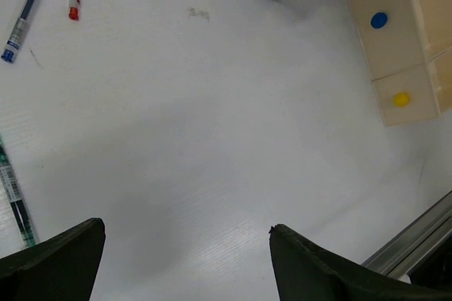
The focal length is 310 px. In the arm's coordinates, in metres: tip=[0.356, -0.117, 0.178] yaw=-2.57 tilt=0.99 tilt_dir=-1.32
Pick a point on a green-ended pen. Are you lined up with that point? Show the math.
Green-ended pen: pixel (9, 187)
Where the gripper would land, going straight down: (115, 215)
Offset right in the image ≈ -0.088 m
Offset up in the image ≈ 0.024 m
Image right, in the arm's axes = (cos(yaw), sin(yaw)) = (cos(-2.57), sin(-2.57)) = (-0.841, -0.541)
Image up, in the arm's axes = (-sin(yaw), cos(yaw)) = (0.541, -0.841)
Move = offset right × image right + offset up × image up = -0.088 × (-0.841, -0.541) + 0.024 × (0.541, -0.841) = (0.087, 0.027) m
New position = tip + move = (0.356, -0.117) + (0.087, 0.027) = (0.443, -0.090) m
Length of the move = √(0.087² + 0.027²) = 0.091 m
Lined up (within 0.02 m)? 0.091 ≥ 0.02, so no
